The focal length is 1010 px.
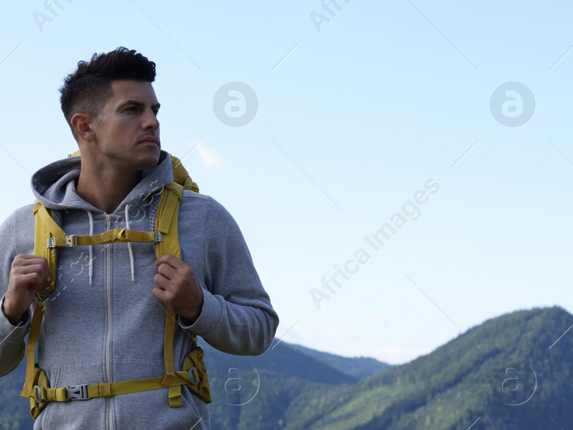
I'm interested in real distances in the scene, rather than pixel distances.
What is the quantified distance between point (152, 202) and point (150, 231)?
149 millimetres

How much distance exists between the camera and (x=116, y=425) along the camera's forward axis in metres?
3.72

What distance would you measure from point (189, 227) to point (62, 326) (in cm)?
61

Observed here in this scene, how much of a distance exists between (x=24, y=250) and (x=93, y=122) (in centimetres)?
59

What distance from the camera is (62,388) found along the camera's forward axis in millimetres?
3825

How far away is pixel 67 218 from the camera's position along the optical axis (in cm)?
413

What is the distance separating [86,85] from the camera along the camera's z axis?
414 centimetres

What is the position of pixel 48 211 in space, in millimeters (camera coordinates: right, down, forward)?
(-951, -14, 4137)

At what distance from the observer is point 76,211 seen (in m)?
4.14

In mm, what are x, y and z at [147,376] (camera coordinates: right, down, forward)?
(-515, 602, 3780)

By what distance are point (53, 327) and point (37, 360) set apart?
146 millimetres

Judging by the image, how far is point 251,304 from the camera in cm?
405

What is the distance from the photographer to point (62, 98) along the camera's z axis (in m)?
4.28

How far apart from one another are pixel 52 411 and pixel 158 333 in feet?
1.63

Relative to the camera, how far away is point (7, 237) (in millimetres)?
4236

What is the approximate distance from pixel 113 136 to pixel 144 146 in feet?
0.46

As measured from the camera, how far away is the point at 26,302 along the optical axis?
3822 mm

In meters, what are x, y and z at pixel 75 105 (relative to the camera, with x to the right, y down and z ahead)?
(-0.85, -0.44, 4.19)
